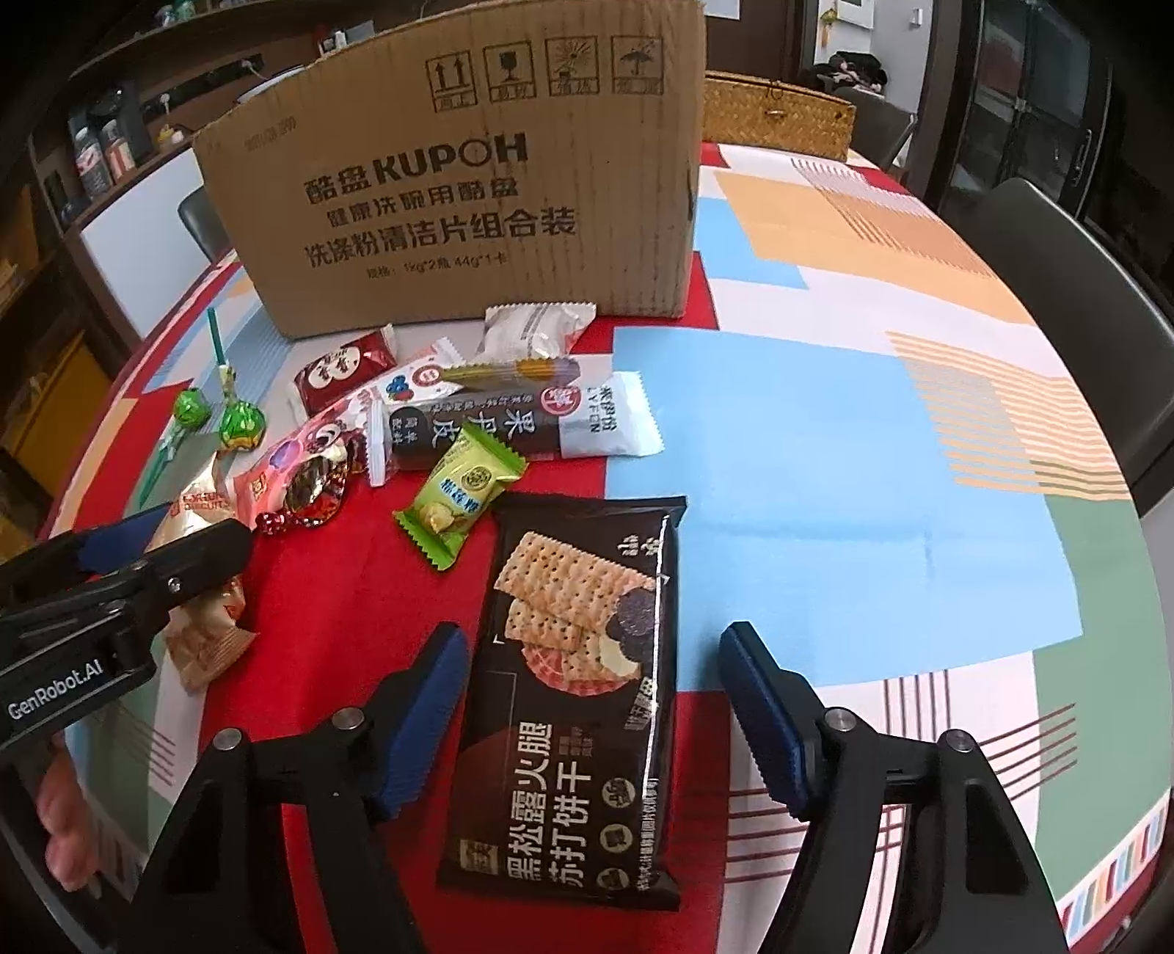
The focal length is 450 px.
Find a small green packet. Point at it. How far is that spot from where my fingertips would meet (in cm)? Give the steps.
Where the fingertips would meet: pixel (597, 630), depth ≈ 12.9 cm
Small green packet: pixel (478, 465), depth ≈ 13.9 cm
Forward = object depth - fingertip depth = 13.9 - 12.9 = 1.0 cm
Right of the fingertips ≈ -3.7 cm
Down from the fingertips ≈ -4.9 cm
Distance = √(forward² + right² + down²) = √(1.0² + (-3.7)² + (-4.9)²) = 6.2 cm
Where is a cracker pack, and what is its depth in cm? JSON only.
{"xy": [564, 759], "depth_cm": 9.5}
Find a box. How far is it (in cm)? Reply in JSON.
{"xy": [458, 164], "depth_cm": 12.9}
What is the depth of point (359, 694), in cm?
11.9
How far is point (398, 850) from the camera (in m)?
0.093
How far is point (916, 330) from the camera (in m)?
0.199
